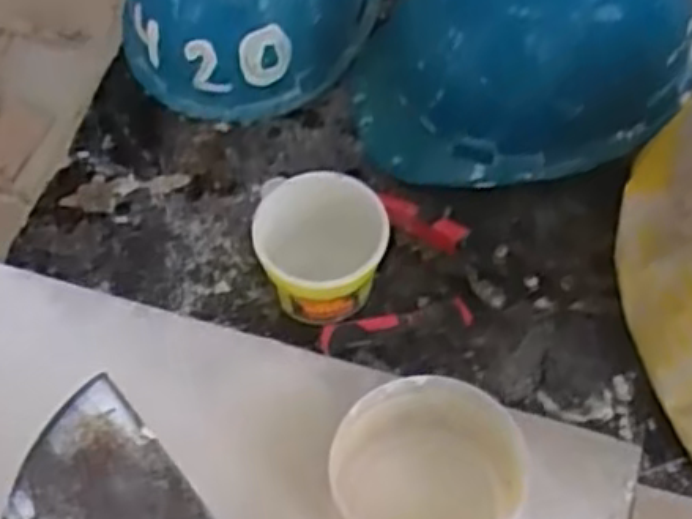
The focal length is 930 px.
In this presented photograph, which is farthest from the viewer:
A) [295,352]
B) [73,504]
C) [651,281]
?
[295,352]

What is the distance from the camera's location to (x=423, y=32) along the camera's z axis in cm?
71.4

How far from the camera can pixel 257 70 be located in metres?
0.784

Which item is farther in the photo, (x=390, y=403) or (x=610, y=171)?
(x=610, y=171)

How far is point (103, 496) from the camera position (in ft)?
1.495

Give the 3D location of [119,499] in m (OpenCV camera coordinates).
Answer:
(-0.115, 0.121, 0.458)

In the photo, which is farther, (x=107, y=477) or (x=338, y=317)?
(x=338, y=317)

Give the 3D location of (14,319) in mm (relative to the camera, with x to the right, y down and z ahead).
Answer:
(-251, 45, 693)

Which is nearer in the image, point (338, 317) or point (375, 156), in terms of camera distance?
point (338, 317)

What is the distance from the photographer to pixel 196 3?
78.7cm

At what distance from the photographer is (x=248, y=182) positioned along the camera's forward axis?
30.38 inches

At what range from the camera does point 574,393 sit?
2.190 feet

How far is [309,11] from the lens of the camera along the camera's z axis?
31.34 inches

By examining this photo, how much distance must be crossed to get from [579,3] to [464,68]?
9.2 cm

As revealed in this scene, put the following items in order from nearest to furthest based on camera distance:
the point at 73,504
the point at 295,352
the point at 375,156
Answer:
the point at 73,504 → the point at 295,352 → the point at 375,156

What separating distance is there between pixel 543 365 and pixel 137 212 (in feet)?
1.127

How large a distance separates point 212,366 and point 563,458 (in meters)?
0.250

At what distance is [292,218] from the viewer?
0.674 meters

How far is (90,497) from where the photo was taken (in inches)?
17.85

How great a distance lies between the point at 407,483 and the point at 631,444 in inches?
6.43

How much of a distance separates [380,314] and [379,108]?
0.605 feet

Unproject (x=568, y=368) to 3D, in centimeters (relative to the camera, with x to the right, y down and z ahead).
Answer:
(16.4, 8.1, 68.9)

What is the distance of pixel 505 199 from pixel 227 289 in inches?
9.18
